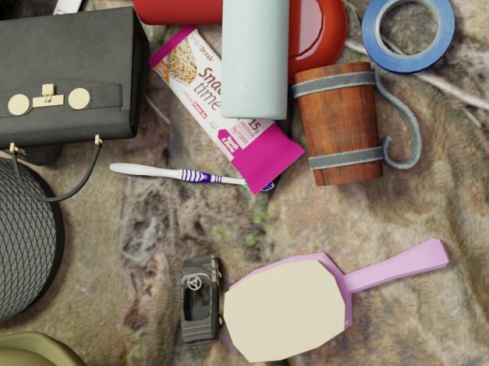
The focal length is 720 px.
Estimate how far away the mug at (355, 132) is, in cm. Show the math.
Edges: (342, 63), (373, 179)
True size across the view ≈ 11.8 cm
Apparent size = √((373 - 342)² + (179 - 63)²) = 120 px
Distance = focal length × true size / apparent size = 720 × 11.8 / 120 = 70.8 cm
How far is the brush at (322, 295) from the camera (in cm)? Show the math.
Edges: (227, 328), (448, 254)
True size across the view ≈ 22.9 cm
Apparent size = √((448 - 227)² + (328 - 254)²) = 233 px
Distance = focal length × true size / apparent size = 720 × 22.9 / 233 = 70.8 cm
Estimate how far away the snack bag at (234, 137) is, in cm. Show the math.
Edges: (164, 43), (281, 173)
True size across the view ≈ 18.6 cm
Apparent size = √((281 - 164)² + (173 - 43)²) = 175 px
Distance = focal length × true size / apparent size = 720 × 18.6 / 175 = 76.5 cm
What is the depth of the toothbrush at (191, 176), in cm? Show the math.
Edges: (108, 166), (274, 185)
True size across the view ≈ 17.9 cm
Apparent size = √((274 - 108)² + (185 - 166)²) = 167 px
Distance = focal length × true size / apparent size = 720 × 17.9 / 167 = 77.2 cm
